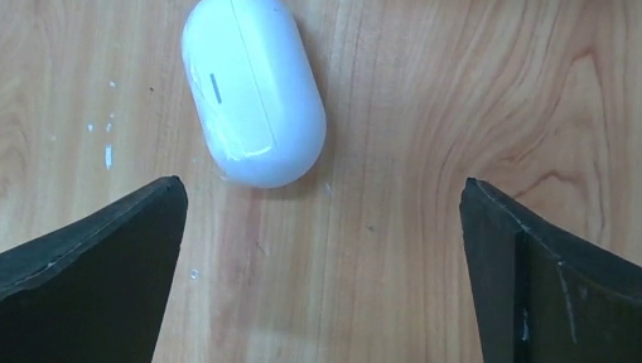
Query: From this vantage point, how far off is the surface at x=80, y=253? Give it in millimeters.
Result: 98 mm
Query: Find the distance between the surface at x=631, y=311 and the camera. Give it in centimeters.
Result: 6.0 cm
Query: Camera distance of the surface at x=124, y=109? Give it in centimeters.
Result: 20.0 cm
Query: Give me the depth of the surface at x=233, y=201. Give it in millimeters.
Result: 192 mm
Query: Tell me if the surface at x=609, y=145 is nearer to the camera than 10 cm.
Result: No
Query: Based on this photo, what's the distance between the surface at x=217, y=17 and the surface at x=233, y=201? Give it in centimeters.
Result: 6.3 cm
